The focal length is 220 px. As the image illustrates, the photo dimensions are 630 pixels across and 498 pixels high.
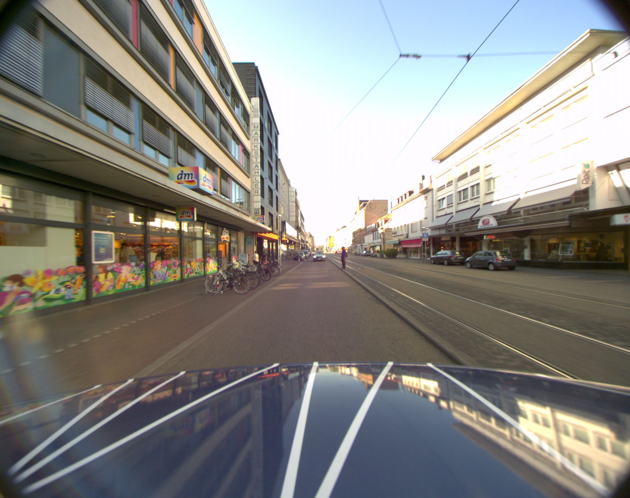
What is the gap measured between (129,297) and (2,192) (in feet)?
13.2

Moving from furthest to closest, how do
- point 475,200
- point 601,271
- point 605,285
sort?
1. point 475,200
2. point 601,271
3. point 605,285

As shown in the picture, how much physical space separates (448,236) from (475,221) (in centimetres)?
390

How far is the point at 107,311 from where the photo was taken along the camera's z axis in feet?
20.4

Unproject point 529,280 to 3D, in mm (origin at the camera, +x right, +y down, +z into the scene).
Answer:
(11084, 1536, 11526)

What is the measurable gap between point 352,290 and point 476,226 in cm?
2189

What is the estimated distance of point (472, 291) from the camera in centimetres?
831

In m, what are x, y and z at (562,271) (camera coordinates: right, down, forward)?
(16.61, 1.34, 14.93)

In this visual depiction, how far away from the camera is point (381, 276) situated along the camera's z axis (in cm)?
1299

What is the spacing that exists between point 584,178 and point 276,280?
1948cm

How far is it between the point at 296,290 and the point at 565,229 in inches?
739

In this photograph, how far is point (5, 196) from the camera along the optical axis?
5.01 meters

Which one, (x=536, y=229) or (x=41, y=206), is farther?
(x=536, y=229)

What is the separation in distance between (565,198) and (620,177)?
2.43m

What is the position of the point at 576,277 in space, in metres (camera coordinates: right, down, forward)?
(14.69, 1.45, 12.50)

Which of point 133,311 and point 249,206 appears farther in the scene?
point 249,206

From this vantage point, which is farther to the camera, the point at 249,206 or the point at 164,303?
the point at 249,206

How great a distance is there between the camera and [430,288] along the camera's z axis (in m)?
8.96

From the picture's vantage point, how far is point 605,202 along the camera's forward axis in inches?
523

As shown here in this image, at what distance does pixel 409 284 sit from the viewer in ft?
33.2

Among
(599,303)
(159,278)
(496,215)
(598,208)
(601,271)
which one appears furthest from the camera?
(496,215)

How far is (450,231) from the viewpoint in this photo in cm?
2836

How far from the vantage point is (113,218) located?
844 centimetres
